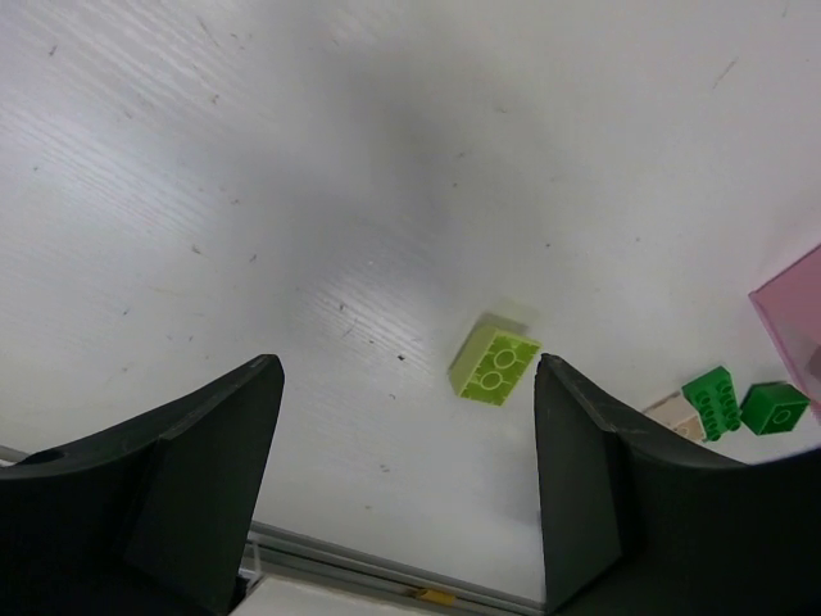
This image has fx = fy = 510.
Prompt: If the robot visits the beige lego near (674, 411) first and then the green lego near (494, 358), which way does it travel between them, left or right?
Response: left

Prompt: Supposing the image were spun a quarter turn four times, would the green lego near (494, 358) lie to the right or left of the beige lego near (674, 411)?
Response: left

